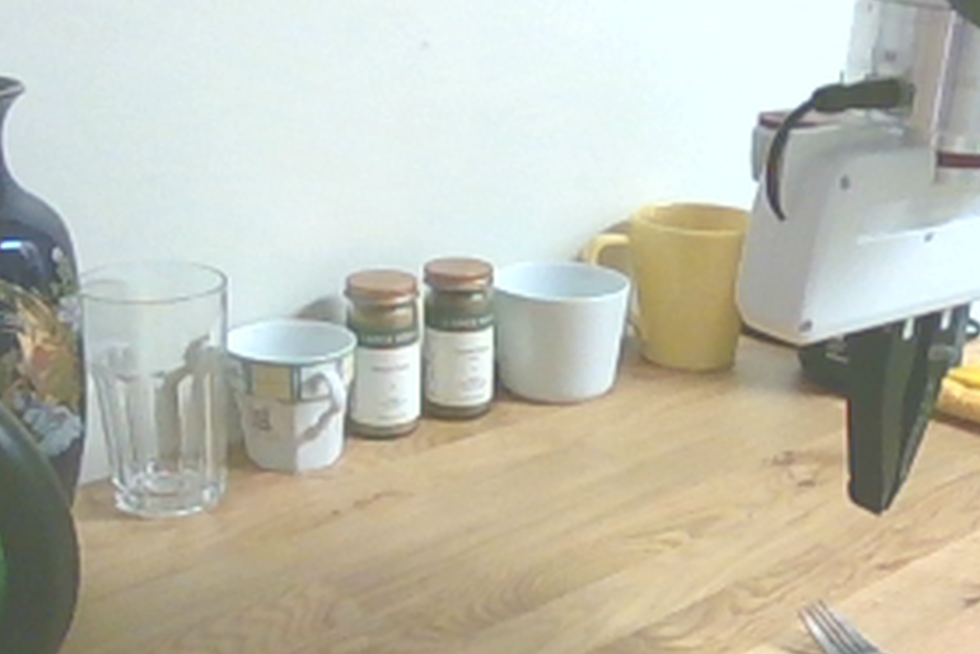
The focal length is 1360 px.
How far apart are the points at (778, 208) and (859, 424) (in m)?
0.139
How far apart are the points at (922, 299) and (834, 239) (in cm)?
7.4
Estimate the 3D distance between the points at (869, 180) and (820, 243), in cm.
3.3
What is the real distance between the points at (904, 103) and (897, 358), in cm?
11.3
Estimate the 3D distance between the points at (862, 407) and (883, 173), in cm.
12.6
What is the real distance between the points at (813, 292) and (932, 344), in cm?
10.6
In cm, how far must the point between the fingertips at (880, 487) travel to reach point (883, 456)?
2.6
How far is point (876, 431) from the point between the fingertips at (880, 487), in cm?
3.6
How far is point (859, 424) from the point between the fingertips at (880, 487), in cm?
3.6
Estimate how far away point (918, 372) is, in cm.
61.0
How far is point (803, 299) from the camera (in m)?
0.526
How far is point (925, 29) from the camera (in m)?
0.520
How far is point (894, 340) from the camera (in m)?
0.590
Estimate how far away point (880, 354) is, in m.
0.600
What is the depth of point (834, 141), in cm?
51.5
